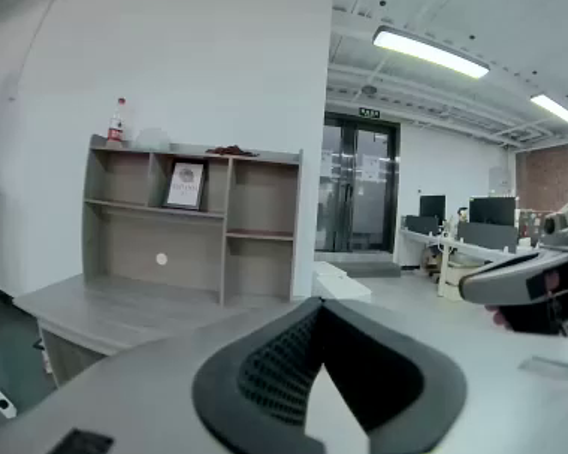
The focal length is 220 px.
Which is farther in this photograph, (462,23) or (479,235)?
(479,235)

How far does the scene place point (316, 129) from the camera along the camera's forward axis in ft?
2.953

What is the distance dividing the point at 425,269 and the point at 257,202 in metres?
3.408

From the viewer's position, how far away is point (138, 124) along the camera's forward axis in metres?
0.879

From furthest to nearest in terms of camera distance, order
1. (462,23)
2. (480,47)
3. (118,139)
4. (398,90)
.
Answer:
(398,90)
(480,47)
(462,23)
(118,139)

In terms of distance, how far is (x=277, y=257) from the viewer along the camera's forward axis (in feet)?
3.143

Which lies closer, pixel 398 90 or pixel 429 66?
pixel 429 66

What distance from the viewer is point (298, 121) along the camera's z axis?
894mm

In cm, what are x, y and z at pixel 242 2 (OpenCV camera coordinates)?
(-25.0, -111.9, 80.7)

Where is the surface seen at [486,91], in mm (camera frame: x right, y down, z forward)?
(2709, -1735, 1960)

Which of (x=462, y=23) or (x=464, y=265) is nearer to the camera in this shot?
(x=462, y=23)

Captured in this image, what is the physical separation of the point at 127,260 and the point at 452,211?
439.3cm

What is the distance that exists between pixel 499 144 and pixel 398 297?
12.932ft

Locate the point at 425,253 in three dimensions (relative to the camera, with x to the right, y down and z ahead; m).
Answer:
(2.254, 0.490, 3.259)

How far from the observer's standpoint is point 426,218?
109.01 inches

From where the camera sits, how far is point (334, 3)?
1.379 meters

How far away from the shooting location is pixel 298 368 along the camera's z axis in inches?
3.74

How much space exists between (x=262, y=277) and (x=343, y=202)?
9.101 ft

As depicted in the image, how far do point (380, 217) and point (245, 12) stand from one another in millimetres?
3369

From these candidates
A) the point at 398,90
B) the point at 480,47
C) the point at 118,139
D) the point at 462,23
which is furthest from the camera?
the point at 398,90

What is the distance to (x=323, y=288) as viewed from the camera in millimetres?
1582

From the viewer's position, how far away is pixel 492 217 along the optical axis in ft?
5.619

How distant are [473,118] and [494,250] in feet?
8.545
